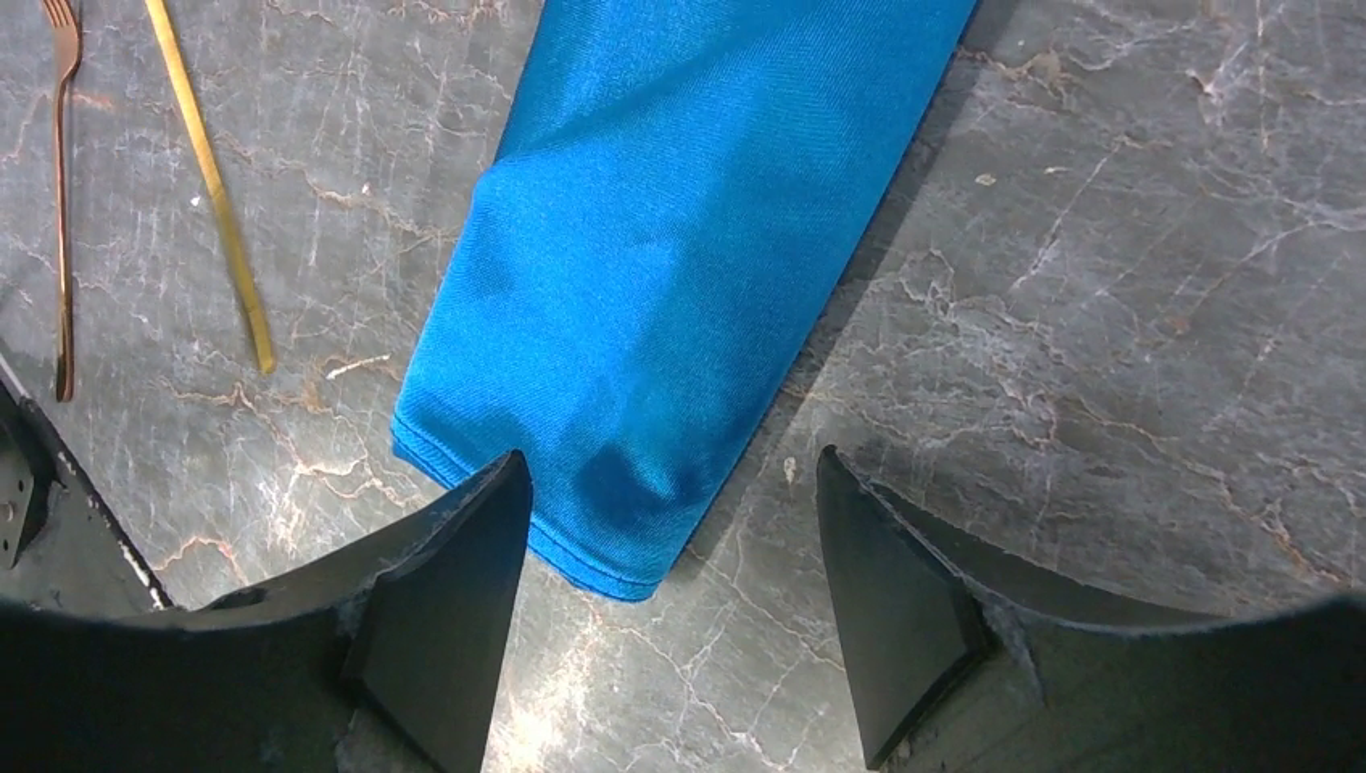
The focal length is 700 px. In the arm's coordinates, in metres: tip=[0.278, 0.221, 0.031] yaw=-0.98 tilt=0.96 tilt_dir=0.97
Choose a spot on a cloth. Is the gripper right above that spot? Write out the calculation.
Cloth: pixel (714, 119)
Where the gripper would land: (684, 464)
Gap right in the image: about 0.011 m
Gap up in the image: about 0.071 m
Image right, in the arm's axes = (cos(yaw), sin(yaw)) = (cos(-0.98), sin(-0.98)) = (0.557, -0.830)
Image up, in the arm's axes = (-sin(yaw), cos(yaw)) = (0.830, 0.557)
Move = gap right * image right + gap up * image up = 0.011 * (0.557, -0.830) + 0.071 * (0.830, 0.557) = (0.065, 0.030) m
Goal = tip + move = (0.278, 0.221) + (0.065, 0.030) = (0.343, 0.251) m
Length of the move = sqrt(0.065^2 + 0.030^2) = 0.072 m
Lined up (within 0.02 m)? 0.072 >= 0.02, so no
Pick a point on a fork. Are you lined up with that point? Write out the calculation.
Fork: pixel (63, 71)
Where the gripper would land: (684, 464)
Gap right in the image: about -0.343 m
Gap up in the image: about 0.163 m
Image right, in the arm's axes = (cos(yaw), sin(yaw)) = (cos(-0.98), sin(-0.98)) = (0.557, -0.830)
Image up, in the arm's axes = (-sin(yaw), cos(yaw)) = (0.830, 0.557)
Move = gap right * image right + gap up * image up = -0.343 * (0.557, -0.830) + 0.163 * (0.830, 0.557) = (-0.056, 0.375) m
Goal = tip + move = (0.278, 0.221) + (-0.056, 0.375) = (0.222, 0.596) m
Length of the move = sqrt((-0.056)^2 + 0.375^2) = 0.379 m
Lined up (within 0.02 m)? 0.379 >= 0.02, so no
